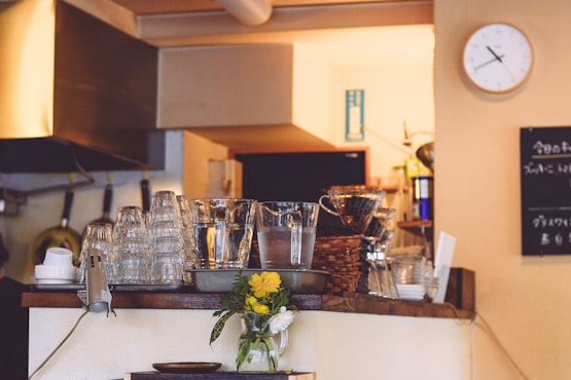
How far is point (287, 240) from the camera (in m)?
2.270
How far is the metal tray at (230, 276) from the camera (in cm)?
223.4
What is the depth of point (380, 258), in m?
2.814
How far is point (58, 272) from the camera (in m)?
2.385
